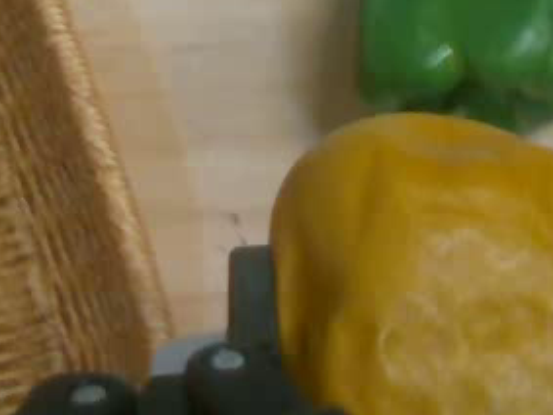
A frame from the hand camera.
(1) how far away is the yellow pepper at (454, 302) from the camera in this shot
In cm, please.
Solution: I'd estimate 15.7cm.
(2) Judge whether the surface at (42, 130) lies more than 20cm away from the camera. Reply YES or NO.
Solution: YES
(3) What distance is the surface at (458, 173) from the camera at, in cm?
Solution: Somewhere near 17.2cm.
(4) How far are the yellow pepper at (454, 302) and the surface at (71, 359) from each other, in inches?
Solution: Somewhere around 9.5in.
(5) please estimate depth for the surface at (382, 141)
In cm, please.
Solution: Depth: 18.0cm.
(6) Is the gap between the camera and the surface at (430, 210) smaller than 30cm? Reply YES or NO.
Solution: YES
